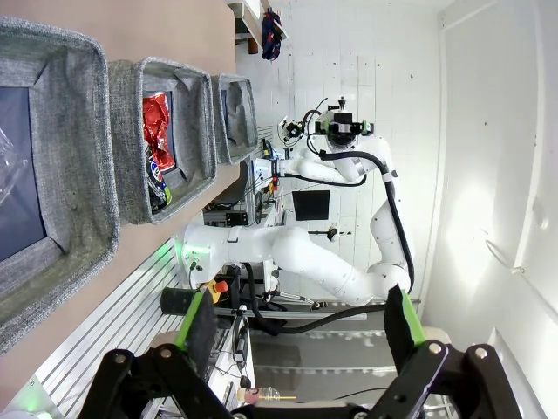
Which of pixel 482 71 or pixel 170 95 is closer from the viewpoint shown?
pixel 170 95

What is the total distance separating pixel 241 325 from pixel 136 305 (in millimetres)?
630

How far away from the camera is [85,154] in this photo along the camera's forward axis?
0.278 m

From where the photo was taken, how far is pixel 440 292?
10.714 feet

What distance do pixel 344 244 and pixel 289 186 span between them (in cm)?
127.1

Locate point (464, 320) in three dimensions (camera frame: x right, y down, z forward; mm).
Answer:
(1773, 1040, 2619)

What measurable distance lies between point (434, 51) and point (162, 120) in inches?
146.89

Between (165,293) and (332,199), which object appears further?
(332,199)

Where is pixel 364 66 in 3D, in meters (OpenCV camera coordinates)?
(0.941, -1.686, 3.278)

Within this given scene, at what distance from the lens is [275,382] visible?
9.587 feet

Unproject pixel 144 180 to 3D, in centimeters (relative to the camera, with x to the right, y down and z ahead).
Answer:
(-16.7, -4.1, 35.6)

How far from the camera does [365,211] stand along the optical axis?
370.7 centimetres

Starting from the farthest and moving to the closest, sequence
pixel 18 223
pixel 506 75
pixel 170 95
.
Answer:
1. pixel 506 75
2. pixel 170 95
3. pixel 18 223

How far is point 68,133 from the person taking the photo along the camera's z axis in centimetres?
27.5

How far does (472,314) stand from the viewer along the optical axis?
246.7 cm

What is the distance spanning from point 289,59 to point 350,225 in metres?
2.102

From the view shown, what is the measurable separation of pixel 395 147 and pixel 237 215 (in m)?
2.276

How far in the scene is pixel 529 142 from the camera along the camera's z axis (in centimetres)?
170.0

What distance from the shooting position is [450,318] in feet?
9.662

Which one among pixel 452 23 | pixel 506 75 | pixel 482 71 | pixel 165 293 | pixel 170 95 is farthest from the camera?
pixel 452 23

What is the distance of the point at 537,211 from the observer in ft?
5.411

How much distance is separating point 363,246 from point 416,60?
7.712ft

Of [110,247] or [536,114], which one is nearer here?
[110,247]
